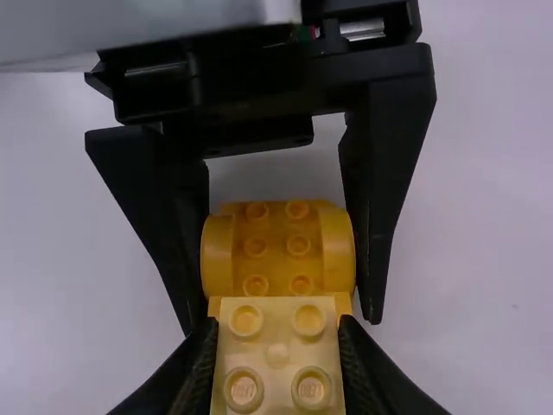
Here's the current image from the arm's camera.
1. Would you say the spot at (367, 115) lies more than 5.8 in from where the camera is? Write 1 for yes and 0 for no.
0
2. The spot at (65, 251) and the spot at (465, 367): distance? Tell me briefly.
I get 7.0 in.
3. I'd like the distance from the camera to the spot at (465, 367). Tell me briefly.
Approximately 4.9 in.
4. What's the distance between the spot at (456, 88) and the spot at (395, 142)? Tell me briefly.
About 5.9 in, straight-line.
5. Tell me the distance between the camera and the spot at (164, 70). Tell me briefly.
It's about 4.0 in away.
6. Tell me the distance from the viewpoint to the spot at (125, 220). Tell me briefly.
Around 6.6 in.
